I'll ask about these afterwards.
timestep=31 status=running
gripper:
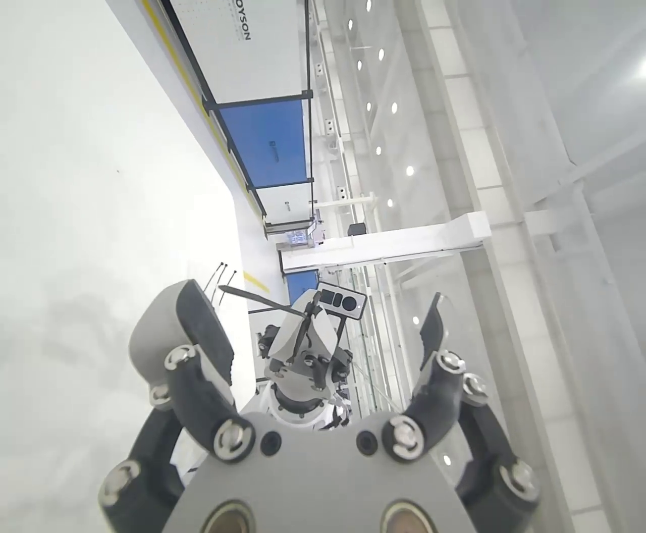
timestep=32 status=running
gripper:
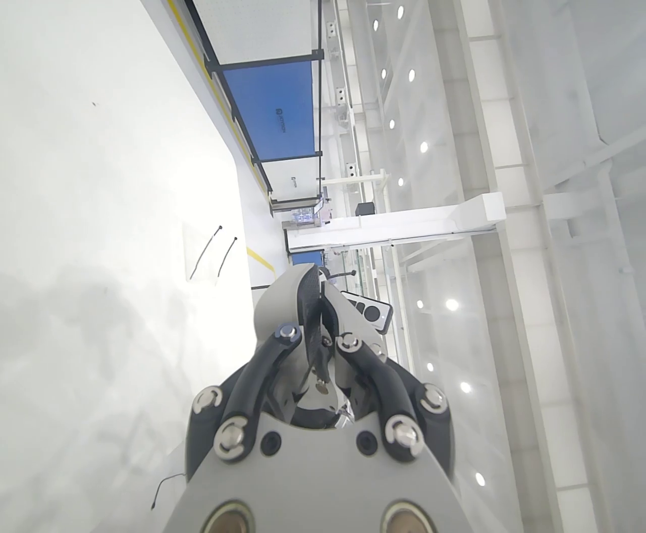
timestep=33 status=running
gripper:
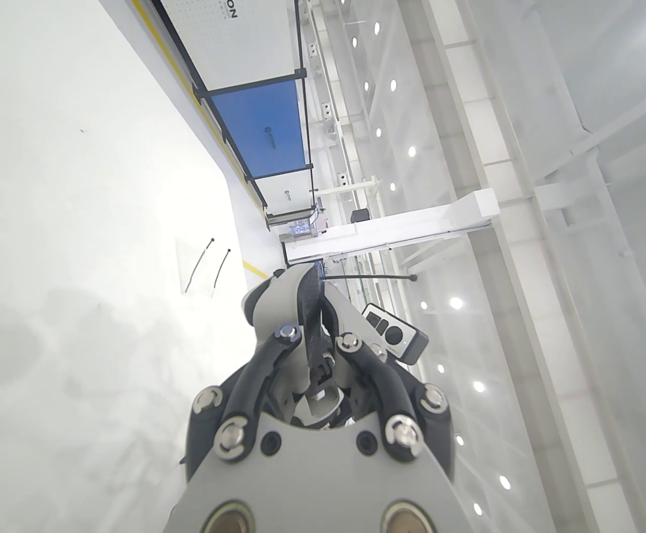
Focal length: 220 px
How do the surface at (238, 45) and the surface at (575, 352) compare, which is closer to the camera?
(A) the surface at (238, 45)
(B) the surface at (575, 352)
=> (A) the surface at (238, 45)
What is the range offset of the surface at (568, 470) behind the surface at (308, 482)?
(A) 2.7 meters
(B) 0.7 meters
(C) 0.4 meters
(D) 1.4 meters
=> (A) 2.7 meters
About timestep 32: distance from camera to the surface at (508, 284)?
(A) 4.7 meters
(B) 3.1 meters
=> (B) 3.1 meters
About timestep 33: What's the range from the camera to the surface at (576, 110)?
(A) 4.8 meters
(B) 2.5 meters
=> (B) 2.5 meters
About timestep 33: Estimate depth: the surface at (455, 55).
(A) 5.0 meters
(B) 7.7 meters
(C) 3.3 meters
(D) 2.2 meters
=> (C) 3.3 meters
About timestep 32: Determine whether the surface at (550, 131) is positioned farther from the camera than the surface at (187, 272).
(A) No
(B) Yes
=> (B) Yes
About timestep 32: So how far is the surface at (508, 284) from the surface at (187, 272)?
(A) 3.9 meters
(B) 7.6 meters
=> (A) 3.9 meters
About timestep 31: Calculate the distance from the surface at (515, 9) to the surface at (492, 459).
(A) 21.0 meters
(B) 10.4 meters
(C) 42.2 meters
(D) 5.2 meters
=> (D) 5.2 meters
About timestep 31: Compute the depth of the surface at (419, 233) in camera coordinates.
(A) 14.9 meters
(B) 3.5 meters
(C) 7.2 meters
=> (B) 3.5 meters
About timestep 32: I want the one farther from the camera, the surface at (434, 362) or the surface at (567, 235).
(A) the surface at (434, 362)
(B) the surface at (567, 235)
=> (A) the surface at (434, 362)
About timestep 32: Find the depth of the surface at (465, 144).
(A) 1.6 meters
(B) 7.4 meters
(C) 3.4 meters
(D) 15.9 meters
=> (C) 3.4 meters
